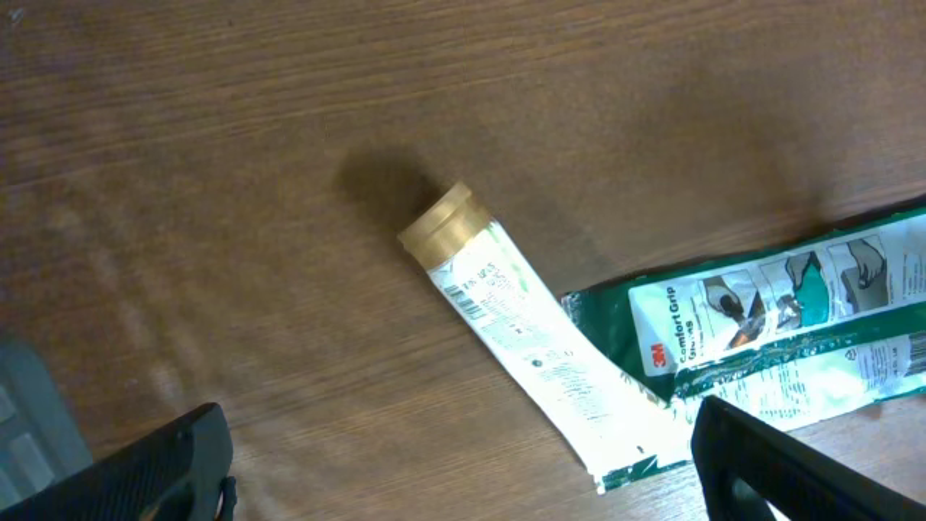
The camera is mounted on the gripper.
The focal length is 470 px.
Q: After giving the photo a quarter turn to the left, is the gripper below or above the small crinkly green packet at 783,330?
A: below
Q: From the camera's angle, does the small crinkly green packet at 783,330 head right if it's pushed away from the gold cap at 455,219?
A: yes
